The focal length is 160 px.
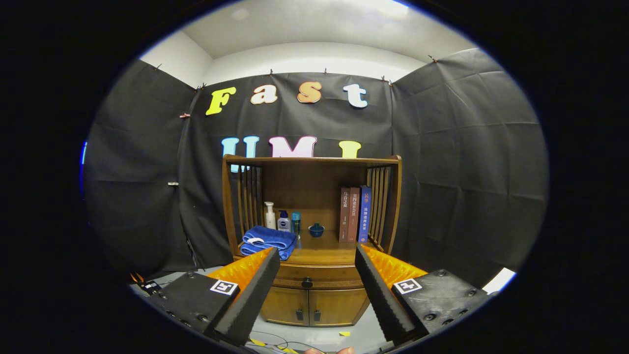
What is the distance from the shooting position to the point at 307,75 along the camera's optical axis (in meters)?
1.082

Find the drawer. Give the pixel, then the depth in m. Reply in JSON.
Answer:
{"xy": [314, 276], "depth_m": 0.460}

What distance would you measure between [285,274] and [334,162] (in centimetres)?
47.6

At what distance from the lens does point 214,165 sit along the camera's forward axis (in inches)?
41.50

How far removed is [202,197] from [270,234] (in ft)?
3.007

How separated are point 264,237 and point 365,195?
42.7 centimetres

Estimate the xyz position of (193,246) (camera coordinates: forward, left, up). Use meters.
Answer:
(1.010, 1.120, -0.650)

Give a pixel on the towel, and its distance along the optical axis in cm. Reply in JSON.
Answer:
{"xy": [268, 241], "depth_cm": 51.1}

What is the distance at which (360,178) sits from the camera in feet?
2.592

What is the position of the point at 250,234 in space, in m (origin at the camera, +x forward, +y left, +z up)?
(0.517, 0.243, -0.209)

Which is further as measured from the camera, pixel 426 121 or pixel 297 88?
pixel 297 88

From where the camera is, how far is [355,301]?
0.480 m

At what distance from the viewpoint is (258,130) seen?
107.3 centimetres

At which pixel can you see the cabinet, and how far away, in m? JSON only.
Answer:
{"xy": [231, 216], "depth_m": 0.474}

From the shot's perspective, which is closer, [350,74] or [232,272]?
[232,272]

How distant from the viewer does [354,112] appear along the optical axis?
111.1 cm

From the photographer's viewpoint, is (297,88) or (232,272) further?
(297,88)

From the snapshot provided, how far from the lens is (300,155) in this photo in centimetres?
108.7

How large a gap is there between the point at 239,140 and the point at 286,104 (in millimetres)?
470

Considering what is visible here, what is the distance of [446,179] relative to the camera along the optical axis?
0.720 meters
